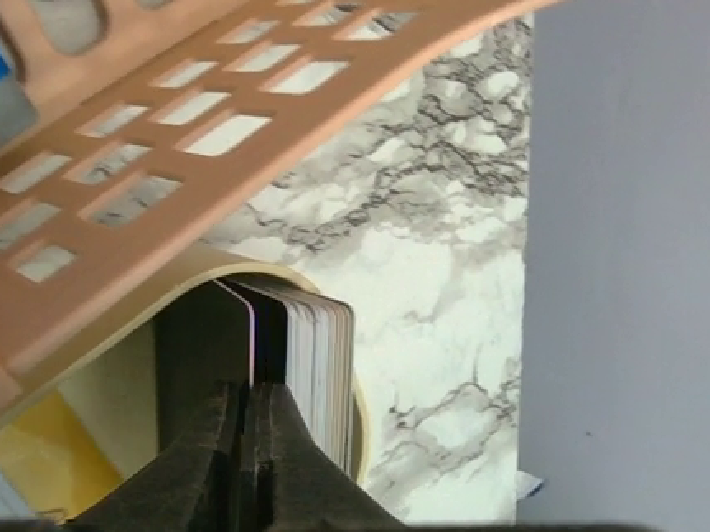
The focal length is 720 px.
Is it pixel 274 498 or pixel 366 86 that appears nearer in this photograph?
pixel 274 498

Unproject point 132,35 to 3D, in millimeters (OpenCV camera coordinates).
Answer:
(-55, -56, 173)

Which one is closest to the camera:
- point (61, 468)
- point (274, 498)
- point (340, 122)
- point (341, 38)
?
point (274, 498)

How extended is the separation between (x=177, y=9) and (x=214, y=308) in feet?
0.26

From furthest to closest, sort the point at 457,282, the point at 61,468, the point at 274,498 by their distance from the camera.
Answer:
the point at 457,282, the point at 61,468, the point at 274,498

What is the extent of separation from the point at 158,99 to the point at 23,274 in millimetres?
58

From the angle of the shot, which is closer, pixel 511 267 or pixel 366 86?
pixel 366 86

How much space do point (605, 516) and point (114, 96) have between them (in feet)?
1.20

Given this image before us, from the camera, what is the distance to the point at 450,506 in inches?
13.13

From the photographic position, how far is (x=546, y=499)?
440 millimetres

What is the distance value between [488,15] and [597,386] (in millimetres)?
298

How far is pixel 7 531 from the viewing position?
0.103ft

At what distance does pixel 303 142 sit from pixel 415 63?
0.087ft

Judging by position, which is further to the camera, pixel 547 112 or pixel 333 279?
pixel 547 112

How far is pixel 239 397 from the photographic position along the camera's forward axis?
0.13 meters

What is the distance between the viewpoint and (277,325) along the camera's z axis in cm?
15.2

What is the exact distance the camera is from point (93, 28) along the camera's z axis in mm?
168

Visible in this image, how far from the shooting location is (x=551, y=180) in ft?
1.18

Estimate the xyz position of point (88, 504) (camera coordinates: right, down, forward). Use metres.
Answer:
(-0.073, 0.065, 0.186)

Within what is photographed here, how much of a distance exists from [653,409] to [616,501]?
7.0 cm

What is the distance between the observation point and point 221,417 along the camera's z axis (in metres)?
0.12

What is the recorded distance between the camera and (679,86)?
0.996ft

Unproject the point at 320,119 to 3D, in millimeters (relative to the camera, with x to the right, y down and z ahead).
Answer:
(-6, -23, 113)
